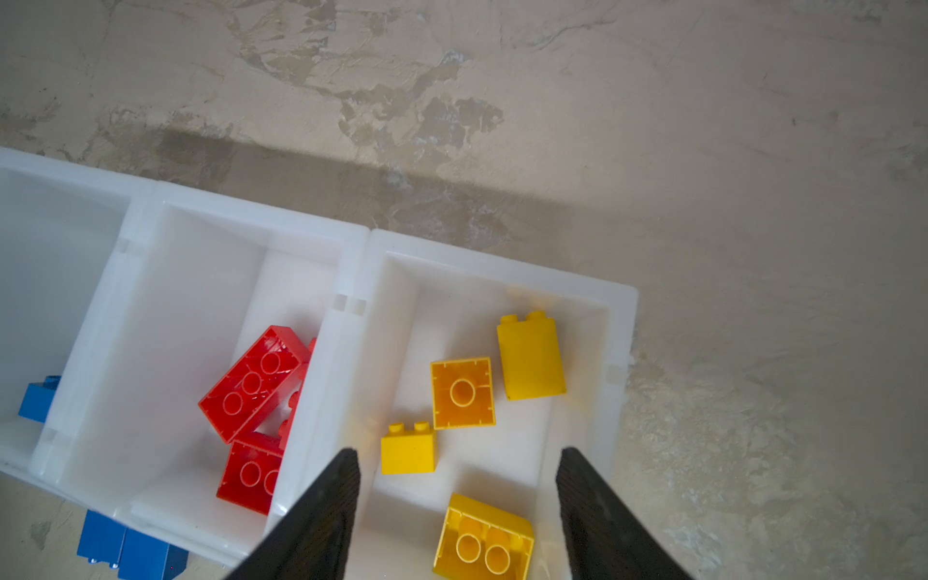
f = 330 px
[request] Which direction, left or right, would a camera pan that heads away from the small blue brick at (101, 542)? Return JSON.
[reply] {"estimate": "right"}
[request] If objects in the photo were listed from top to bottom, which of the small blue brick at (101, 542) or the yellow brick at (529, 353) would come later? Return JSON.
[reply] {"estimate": "the small blue brick"}
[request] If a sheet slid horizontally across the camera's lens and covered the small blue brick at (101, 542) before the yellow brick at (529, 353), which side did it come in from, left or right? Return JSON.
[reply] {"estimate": "left"}
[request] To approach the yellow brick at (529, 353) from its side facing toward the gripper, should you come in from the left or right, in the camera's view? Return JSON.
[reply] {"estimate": "left"}
